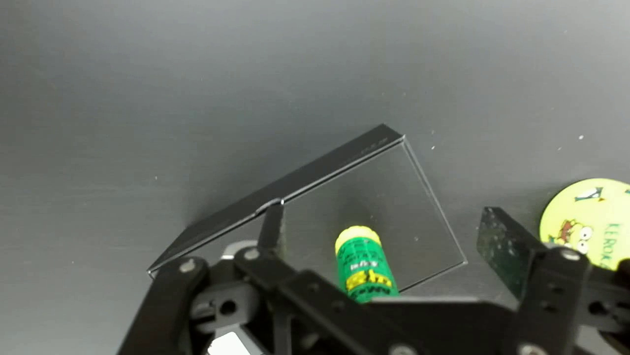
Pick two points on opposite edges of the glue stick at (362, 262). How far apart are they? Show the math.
Real size ≈ 3.0 cm
Endpoints: (337, 268), (386, 258)
Apparent size = √((386 - 337)² + (268 - 258)²) = 50 px
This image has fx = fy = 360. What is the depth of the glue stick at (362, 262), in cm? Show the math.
Depth = focal length × real size / apparent size = 360 × 3.0 / 50 = 21.6 cm
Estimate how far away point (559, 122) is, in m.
0.30
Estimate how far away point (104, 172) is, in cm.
31.7
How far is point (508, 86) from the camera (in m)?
0.29
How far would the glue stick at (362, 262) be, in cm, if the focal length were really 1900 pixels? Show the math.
Depth = focal length × real size / apparent size = 1900 × 3.0 / 50 = 114.0 cm
